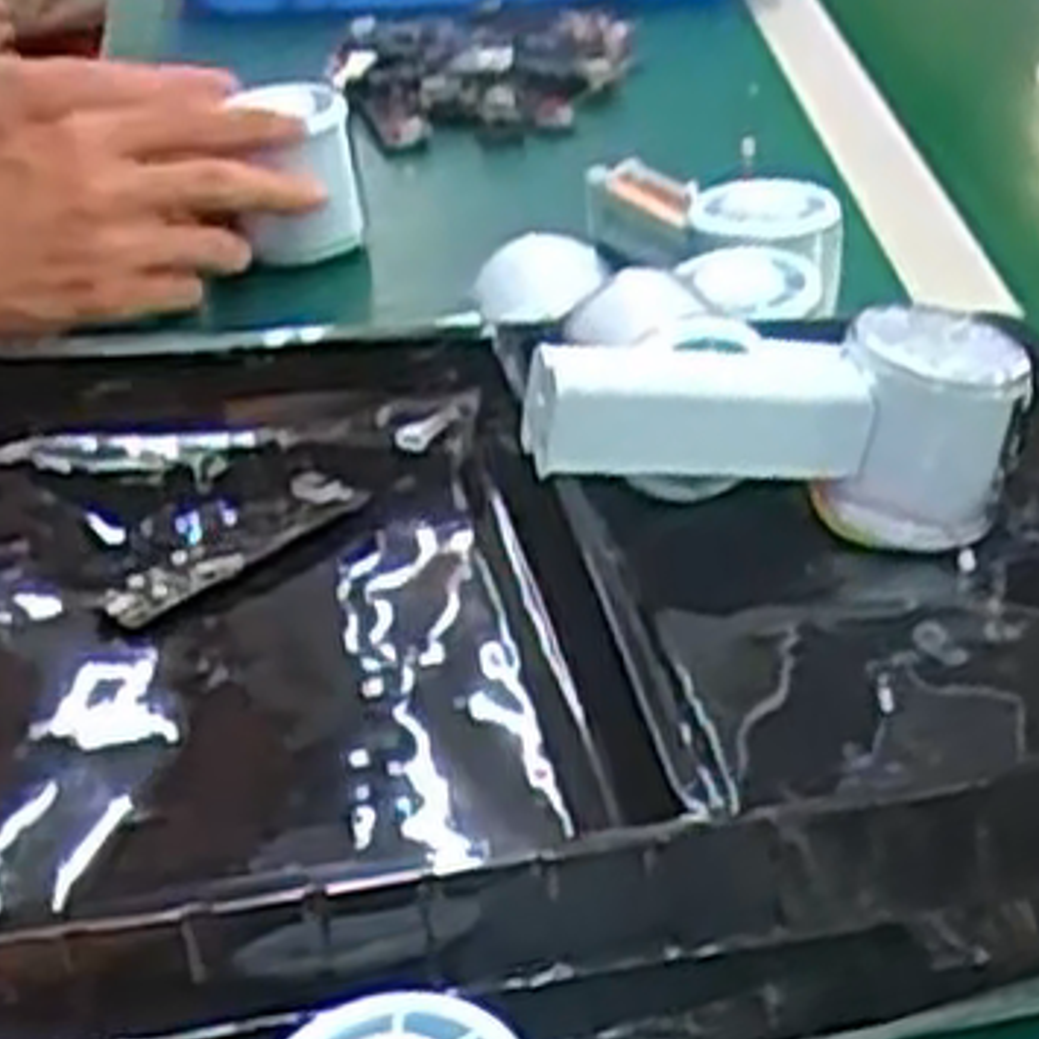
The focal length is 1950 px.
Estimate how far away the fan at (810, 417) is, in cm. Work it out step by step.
Edges: (537, 349), (1012, 455)
True size ≈ 14.7 cm
Size in the image = √((1012 - 537)² + (455 - 349)²) = 487 px
Distance from the camera = focal length × true size / size in the image = 1950 × 14.7 / 487 = 58.9 cm
